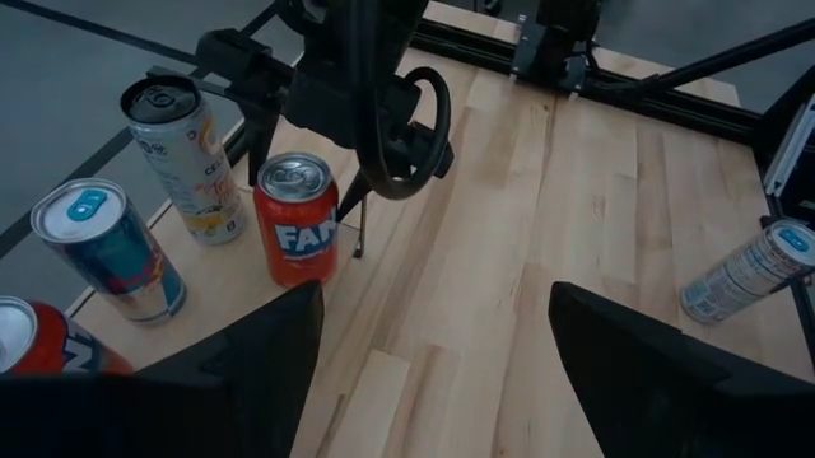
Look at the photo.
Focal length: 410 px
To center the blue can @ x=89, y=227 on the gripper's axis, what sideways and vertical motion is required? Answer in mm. Left by 212 millimeters; down by 28 millimeters.
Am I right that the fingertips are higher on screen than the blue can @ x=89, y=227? No.
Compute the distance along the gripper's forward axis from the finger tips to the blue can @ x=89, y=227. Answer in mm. Around 144 millimeters.
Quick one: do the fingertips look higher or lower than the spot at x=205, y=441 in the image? Higher.
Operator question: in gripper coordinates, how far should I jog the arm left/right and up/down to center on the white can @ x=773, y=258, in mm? Right by 329 millimeters; down by 98 millimeters.
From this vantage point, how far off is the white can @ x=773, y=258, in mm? Around 381 millimeters.
